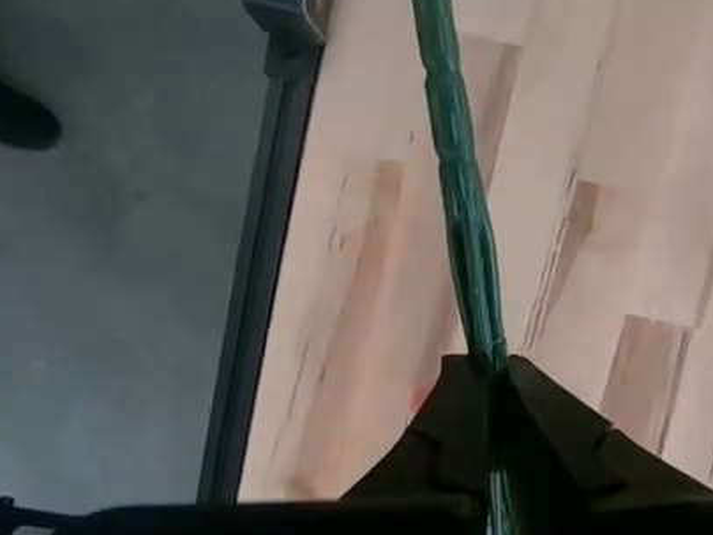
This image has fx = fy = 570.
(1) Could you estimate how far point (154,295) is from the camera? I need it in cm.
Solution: 121.1 centimeters from the camera.
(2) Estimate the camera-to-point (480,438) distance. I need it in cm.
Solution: That's 6.9 centimeters.
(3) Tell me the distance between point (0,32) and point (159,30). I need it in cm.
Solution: 28.3 centimeters
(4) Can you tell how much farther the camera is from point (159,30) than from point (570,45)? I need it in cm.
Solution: Depth difference is 86.4 centimeters.
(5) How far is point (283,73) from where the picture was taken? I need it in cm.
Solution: Roughly 28.4 centimeters.
